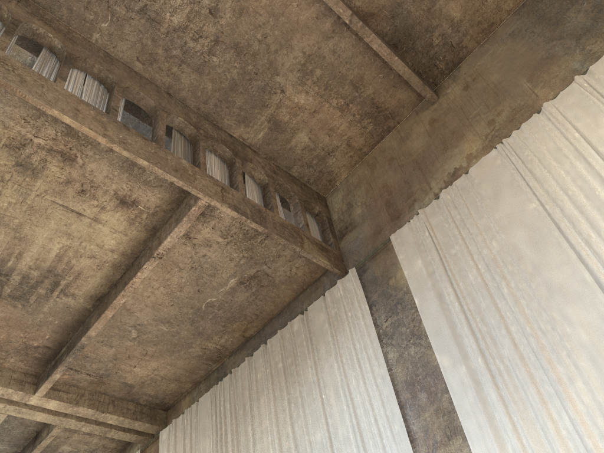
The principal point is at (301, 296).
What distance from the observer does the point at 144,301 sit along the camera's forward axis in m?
11.5

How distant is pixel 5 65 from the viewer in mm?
7373

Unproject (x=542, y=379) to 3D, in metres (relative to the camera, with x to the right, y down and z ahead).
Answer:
(3.21, 1.10, 6.90)

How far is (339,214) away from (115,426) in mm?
8470

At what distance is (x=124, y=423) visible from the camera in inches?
555

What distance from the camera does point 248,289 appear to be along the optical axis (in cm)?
1174

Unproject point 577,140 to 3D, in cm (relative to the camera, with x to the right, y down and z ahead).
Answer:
(418, -238, 787)

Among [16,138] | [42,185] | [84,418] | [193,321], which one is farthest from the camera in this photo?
[84,418]

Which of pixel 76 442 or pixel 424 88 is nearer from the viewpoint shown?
pixel 424 88

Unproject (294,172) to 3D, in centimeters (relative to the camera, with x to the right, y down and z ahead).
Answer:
(-17, -293, 1222)

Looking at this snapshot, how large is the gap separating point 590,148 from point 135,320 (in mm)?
9560

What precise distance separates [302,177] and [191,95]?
3.17m

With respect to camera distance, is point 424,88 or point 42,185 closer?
point 42,185

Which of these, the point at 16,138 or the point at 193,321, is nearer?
the point at 16,138

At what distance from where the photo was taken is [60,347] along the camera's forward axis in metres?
12.2

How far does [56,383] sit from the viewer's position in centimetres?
1316

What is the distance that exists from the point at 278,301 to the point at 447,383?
521 cm

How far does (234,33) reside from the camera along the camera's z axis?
32.0 ft

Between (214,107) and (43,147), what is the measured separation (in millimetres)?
3607

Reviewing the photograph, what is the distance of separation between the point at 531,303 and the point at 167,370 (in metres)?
9.31

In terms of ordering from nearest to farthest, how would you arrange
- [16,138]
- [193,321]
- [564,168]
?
1. [564,168]
2. [16,138]
3. [193,321]

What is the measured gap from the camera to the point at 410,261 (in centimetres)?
955

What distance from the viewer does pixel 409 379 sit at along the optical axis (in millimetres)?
8761
